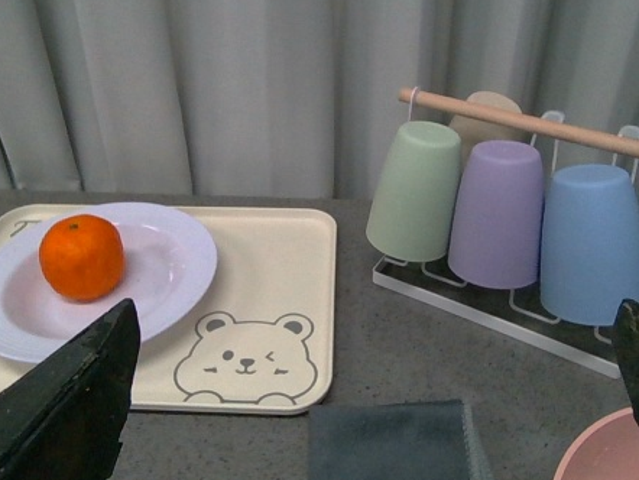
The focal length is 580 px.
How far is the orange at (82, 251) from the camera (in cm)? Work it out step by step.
True size ≈ 7.8 cm
Endpoints: (82, 214), (82, 300)
Size in pixels = 300 - 214 = 86 px
Distance = focal length · true size / size in pixels = 580 · 7.8 / 86 = 52.6 cm
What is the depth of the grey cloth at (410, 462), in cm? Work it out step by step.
True size ≈ 11.9 cm
Endpoints: (310, 462), (486, 462)
Size in pixels = 486 - 310 = 176 px
Distance = focal length · true size / size in pixels = 580 · 11.9 / 176 = 39.2 cm
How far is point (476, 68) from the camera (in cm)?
65.2
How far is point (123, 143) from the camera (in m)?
0.683
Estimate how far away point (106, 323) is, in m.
0.090
